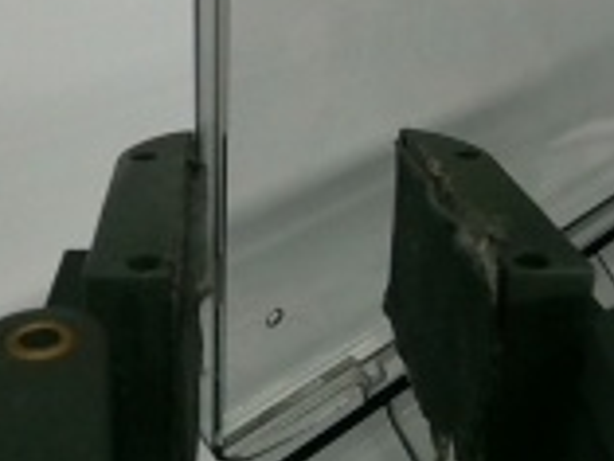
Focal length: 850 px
| the surface at (52, 189) observed depth | 18.9 centimeters |
| the surface at (342, 443) depth | 19.7 centimeters |
| farther item, the surface at (549, 451) vs the surface at (99, 123) | the surface at (99, 123) |
| the surface at (138, 17) vs the surface at (25, 212) closest | the surface at (25, 212) |
| the surface at (37, 287) camera distance | 17.9 centimeters |
| Euclidean distance the surface at (99, 123) to the surface at (342, 443) | 9.3 centimeters |
